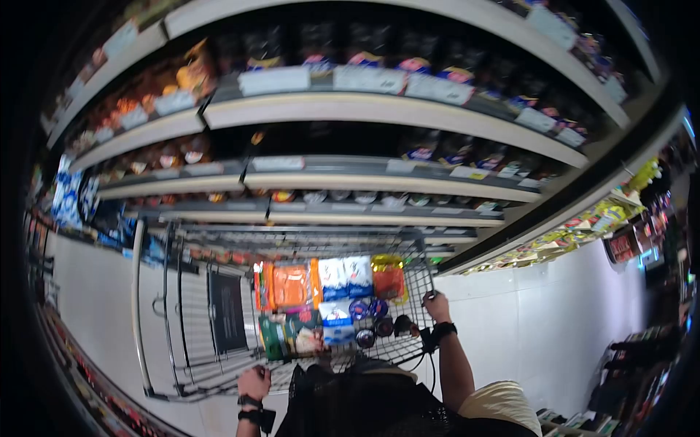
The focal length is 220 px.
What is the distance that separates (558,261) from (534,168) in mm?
1665

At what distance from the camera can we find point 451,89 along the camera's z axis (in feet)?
0.860

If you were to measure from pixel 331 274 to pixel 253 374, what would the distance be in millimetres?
487

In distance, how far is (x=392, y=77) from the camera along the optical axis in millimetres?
252

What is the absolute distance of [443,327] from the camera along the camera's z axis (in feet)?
1.580

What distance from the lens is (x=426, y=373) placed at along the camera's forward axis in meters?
0.442

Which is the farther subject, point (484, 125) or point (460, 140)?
point (460, 140)

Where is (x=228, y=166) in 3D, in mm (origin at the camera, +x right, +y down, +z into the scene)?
(-298, -127, 414)

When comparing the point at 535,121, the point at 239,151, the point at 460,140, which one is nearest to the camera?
the point at 535,121

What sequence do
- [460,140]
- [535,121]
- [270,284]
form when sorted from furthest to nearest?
[270,284] > [460,140] > [535,121]

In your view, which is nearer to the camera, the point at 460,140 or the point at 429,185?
the point at 460,140

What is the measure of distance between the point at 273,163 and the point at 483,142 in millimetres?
443

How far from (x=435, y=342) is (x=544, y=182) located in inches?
20.69

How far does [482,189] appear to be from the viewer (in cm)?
52.5

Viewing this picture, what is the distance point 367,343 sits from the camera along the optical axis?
65.2cm

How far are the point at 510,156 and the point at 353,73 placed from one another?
15.42 inches

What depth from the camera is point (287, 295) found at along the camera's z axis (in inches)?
31.17

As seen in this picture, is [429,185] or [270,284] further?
[270,284]

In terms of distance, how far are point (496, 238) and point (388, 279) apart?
0.501 metres

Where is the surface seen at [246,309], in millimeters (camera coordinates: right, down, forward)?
(-420, 302, 675)

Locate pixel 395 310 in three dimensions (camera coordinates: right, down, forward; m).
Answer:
(0.118, 0.331, 0.806)

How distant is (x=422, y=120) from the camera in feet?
0.937

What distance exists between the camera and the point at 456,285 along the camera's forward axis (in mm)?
1311
